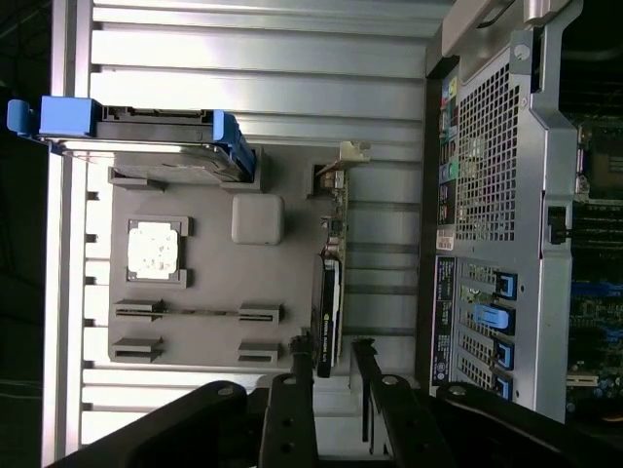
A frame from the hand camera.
closer one? the surface at (137,368) / the gpu located at (332,293)

The gpu located at (332,293)

Compare the surface at (379,358) with the surface at (488,121): which one is closer to the camera?

The surface at (488,121)

Find the distance between the surface at (442,320) and the camera. [inches]

13.8 in

Give the depth of the surface at (292,58) relative to the camera. [inches]

14.3 in

